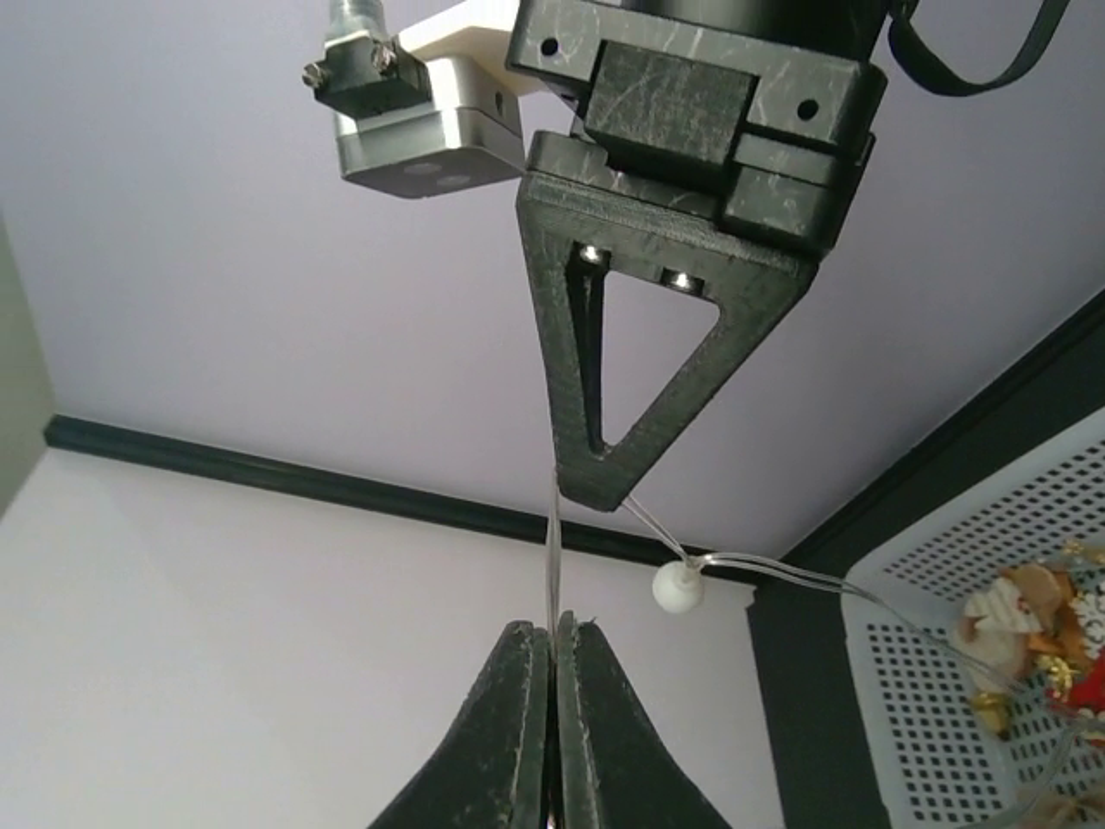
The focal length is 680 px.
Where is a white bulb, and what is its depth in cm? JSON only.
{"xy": [677, 586], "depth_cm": 19.1}
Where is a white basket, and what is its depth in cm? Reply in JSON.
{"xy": [945, 776], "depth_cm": 55.8}
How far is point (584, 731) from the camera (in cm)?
6.2
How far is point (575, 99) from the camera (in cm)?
12.8
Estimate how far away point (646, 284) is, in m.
0.64
